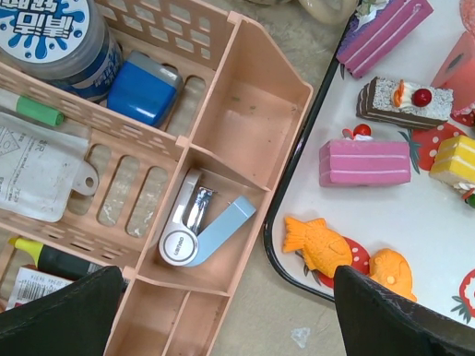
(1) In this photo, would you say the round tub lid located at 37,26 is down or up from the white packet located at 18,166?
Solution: Up.
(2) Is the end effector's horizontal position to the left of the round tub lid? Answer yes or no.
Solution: No.
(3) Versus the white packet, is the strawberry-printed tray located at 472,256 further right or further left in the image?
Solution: Right.
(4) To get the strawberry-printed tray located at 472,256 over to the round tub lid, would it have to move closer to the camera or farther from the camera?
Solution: Closer.
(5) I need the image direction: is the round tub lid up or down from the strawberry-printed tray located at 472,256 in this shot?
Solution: Up.
